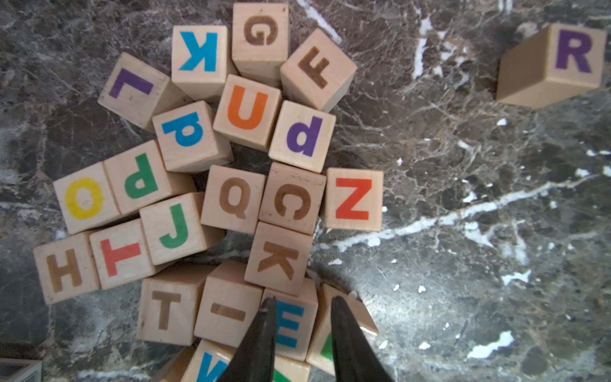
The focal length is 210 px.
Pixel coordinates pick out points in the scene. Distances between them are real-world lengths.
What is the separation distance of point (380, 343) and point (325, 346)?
52 mm

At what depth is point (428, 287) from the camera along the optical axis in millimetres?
138

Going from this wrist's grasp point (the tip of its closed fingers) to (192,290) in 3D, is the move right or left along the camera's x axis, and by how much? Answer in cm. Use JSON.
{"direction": "left", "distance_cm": 5.5}

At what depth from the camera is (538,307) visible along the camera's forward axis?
0.448 ft

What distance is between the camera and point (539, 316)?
136mm

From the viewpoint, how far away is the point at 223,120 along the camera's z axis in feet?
0.368

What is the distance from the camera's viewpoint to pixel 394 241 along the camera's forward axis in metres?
0.139

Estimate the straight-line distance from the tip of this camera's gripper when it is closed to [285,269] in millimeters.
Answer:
19

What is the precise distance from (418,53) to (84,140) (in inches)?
9.02

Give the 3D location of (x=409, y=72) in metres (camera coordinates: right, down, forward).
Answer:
(0.073, -0.070, 0.141)

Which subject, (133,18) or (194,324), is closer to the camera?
(194,324)

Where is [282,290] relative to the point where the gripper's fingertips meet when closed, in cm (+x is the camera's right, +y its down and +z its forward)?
(-0.9, 0.0, 1.4)

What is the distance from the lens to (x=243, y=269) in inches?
5.05

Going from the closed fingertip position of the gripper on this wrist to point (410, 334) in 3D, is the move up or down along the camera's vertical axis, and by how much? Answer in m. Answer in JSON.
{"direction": "down", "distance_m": 0.039}

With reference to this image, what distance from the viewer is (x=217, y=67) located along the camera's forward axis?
0.113m

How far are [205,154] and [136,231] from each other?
0.052m

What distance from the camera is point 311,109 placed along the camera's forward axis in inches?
4.42

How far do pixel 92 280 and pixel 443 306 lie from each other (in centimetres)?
20.4

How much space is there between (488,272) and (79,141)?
0.922 ft

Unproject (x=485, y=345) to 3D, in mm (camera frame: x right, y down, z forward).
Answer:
(119, 96, 136)

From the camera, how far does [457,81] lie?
0.141 meters

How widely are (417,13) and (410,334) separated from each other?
197mm

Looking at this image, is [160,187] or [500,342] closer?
[160,187]

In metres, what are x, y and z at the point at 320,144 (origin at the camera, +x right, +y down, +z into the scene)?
(0.011, -0.020, 0.111)
